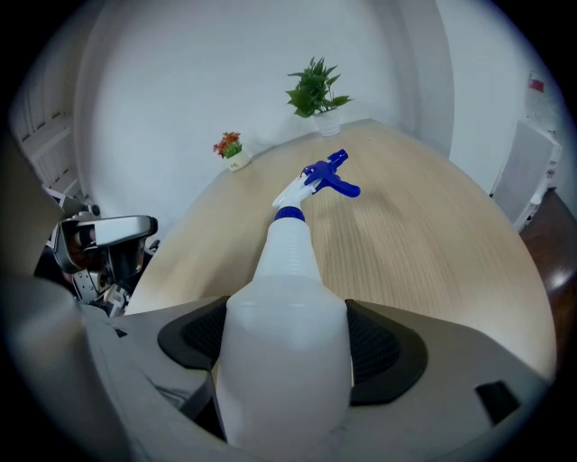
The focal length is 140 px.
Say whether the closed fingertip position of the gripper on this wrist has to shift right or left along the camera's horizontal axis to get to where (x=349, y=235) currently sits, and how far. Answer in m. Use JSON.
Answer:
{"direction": "right", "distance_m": 0.094}

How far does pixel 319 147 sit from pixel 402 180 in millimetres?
352

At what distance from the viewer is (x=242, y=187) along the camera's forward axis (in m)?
0.491

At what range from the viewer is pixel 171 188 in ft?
3.663

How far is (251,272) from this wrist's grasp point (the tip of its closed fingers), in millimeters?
113

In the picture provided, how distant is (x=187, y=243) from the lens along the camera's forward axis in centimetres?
38.1

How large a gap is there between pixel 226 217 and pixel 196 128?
90.0 centimetres

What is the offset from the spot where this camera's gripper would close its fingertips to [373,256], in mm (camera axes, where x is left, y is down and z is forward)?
(-112, -23, 43)

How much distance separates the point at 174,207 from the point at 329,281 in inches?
71.07

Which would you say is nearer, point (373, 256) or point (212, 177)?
point (373, 256)

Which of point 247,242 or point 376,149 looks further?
point 376,149

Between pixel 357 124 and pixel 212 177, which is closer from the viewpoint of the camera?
pixel 357 124

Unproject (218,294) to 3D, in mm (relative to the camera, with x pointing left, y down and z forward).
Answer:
(114, 103, 200)

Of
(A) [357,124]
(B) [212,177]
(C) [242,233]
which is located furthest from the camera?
(B) [212,177]

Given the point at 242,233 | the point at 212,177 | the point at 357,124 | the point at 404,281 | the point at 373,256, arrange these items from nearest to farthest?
the point at 404,281 → the point at 373,256 → the point at 242,233 → the point at 357,124 → the point at 212,177

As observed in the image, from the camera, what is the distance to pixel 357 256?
0.522 ft

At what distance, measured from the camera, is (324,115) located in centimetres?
44.6

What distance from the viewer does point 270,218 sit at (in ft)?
0.930

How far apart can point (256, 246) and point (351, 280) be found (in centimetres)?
16.5

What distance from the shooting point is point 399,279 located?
12.0 centimetres

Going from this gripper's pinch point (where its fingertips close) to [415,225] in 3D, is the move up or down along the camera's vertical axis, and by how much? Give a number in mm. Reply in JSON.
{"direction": "up", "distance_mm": 63}

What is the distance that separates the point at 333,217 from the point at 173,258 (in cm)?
47.2

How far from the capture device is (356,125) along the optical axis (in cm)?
52.1

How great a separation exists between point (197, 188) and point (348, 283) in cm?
138.1

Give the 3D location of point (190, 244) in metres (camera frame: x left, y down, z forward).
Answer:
(0.293, 0.039, 0.362)

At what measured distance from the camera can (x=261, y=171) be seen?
52.3cm

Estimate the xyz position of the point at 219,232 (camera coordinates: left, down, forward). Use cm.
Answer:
(17.8, 0.1, 33.5)
